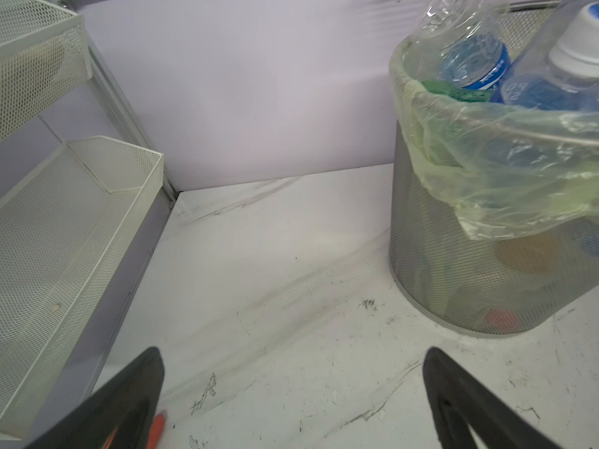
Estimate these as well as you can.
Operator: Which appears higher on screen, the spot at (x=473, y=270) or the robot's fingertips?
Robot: In the photo, the spot at (x=473, y=270) appears higher than the robot's fingertips.
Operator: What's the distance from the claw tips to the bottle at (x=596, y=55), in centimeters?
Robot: My estimate: 19.9 cm.
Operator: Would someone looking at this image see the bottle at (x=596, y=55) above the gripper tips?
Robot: Yes.
